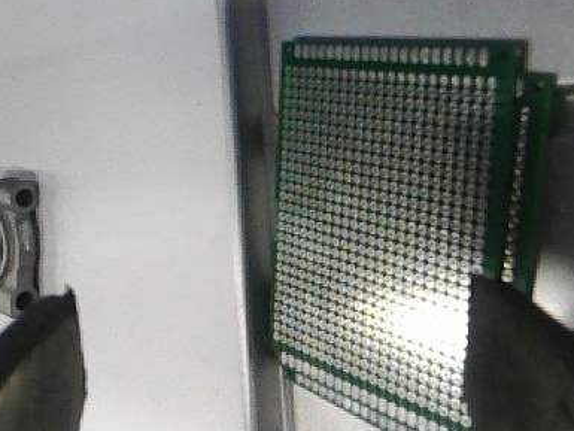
Q: Let me know the depth of the surface at (x=133, y=48). Use inches. A rough figure will do. Write numbers in words.
A: nine inches
Q: Of the surface at (x=345, y=381) and the surface at (x=468, y=55), which lies nearer to the camera?
A: the surface at (x=468, y=55)
Q: closer to camera: the surface at (x=440, y=151) or the surface at (x=157, y=8)?
A: the surface at (x=440, y=151)
Q: Estimate, in the real 3D scene, the distance from the surface at (x=345, y=381) to the surface at (x=133, y=48). Use inches. A rough figure will do. Write numbers in words.
A: five inches
